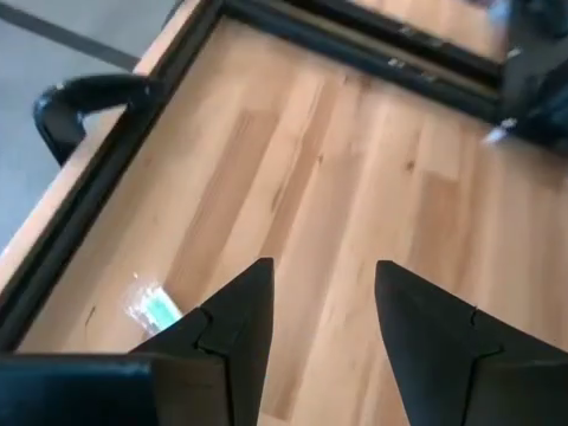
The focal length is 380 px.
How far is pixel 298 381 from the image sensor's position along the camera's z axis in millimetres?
268

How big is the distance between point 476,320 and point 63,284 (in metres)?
0.27

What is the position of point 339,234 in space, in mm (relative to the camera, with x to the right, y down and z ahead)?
(46, 18, 317)

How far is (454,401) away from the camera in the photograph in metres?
0.07

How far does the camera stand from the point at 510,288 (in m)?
0.32

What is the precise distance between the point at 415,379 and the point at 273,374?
0.675 ft

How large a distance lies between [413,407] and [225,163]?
267 mm

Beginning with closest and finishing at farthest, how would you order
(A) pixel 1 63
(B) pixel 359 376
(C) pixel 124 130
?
(B) pixel 359 376
(C) pixel 124 130
(A) pixel 1 63

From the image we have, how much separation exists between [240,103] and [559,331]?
1.110 feet

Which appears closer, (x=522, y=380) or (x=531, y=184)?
(x=522, y=380)

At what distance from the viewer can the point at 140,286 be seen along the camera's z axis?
0.27m

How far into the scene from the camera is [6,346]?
0.24 metres

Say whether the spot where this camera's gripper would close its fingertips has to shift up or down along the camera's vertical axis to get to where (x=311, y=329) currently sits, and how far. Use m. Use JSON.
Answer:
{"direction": "down", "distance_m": 0.067}

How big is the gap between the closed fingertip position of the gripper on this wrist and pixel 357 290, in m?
0.20

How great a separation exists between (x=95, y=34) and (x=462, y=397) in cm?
141.7

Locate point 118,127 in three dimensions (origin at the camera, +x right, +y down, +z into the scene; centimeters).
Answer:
(-12.9, -6.7, 30.1)

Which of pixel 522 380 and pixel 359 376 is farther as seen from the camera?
pixel 359 376

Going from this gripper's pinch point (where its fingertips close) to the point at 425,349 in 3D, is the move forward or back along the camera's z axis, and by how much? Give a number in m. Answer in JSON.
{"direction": "back", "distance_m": 0.034}

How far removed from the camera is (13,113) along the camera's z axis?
104.3 cm

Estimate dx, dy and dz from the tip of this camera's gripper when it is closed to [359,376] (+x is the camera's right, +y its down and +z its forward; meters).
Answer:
(0.043, 0.099, 0.167)

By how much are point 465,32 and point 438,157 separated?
17.4 cm

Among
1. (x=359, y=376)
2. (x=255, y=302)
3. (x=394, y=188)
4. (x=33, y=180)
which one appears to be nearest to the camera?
(x=255, y=302)

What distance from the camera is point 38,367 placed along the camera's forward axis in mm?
35

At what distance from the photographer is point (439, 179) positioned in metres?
0.36

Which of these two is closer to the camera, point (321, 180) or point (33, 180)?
point (321, 180)

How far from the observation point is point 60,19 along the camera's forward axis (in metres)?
1.20

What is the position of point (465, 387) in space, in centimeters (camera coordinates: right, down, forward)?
(3.0, 2.9, 6.1)
